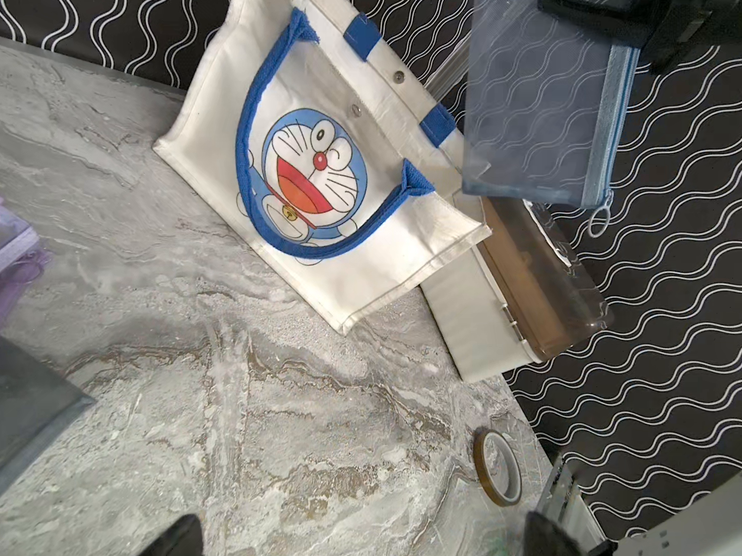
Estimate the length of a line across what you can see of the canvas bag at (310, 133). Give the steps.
Physical size ≈ 30.1 cm
Endpoints: (214, 37), (442, 265)
Size in pixels = √((442 − 214)² + (265 − 37)²) = 322 px
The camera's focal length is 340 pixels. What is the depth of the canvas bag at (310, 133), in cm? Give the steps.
Distance from the camera = focal length × physical size ÷ size in pixels = 340 × 30.1 ÷ 322 = 31.8 cm
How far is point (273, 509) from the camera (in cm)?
29.3
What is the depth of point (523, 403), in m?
0.657
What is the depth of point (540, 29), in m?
0.254
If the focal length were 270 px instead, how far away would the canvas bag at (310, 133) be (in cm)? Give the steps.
Distance from the camera = focal length × physical size ÷ size in pixels = 270 × 30.1 ÷ 322 = 25.2 cm
